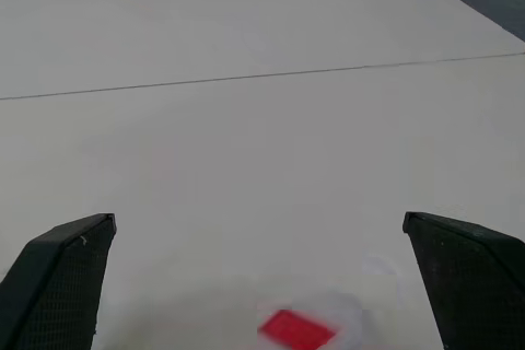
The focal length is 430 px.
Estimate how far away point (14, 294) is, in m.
0.06
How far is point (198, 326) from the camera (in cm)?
13.4
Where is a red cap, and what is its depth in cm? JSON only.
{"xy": [298, 333], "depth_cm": 13.0}
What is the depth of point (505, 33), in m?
0.32
